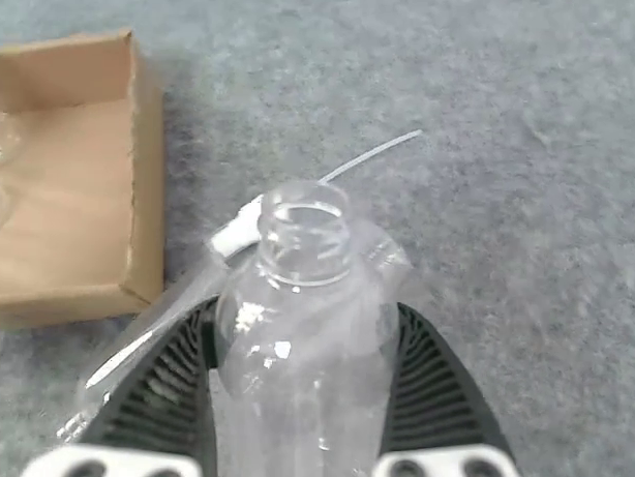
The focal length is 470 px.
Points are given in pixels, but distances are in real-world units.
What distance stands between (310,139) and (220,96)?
68mm

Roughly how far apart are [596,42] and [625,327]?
0.17 m

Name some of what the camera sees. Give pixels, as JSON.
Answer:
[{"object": "uncapped bottle", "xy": [302, 268]}]

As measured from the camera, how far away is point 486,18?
0.982 ft

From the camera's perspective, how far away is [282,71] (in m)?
0.30

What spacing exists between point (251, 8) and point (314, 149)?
117mm

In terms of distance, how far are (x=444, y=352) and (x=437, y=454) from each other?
3.3 cm

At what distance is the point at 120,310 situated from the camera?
0.817 ft

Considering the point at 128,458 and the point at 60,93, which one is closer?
the point at 128,458

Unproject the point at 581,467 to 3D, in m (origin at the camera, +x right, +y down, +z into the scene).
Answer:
(0.123, 0.107, 0.220)

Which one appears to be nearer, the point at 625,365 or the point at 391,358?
the point at 391,358

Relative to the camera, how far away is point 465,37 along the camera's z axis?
296mm

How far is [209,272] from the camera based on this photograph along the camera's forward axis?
26.3cm

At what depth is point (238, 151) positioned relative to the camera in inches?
11.33

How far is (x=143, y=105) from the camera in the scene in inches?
10.37

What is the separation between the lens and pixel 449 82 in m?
0.29

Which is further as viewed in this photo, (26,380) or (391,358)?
(26,380)

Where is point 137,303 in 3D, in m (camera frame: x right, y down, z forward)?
(-0.092, 0.033, 0.238)
